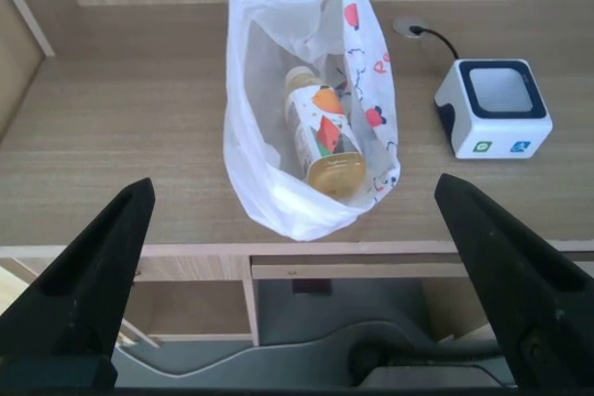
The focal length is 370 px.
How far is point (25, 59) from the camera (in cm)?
53.3
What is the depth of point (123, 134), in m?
0.479
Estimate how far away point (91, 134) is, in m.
0.479
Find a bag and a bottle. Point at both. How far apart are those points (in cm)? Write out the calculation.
Bag: pixel (287, 33), depth ≈ 52.9 cm
Bottle: pixel (331, 160), depth ≈ 37.4 cm
Offset across the image ≈ 20.7 cm
Depth offset = 52.9 - 37.4 = 15.5 cm
Distance = sqrt(offset across the image^2 + depth offset^2) = sqrt(20.7^2 + 15.5^2) = 25.9 cm
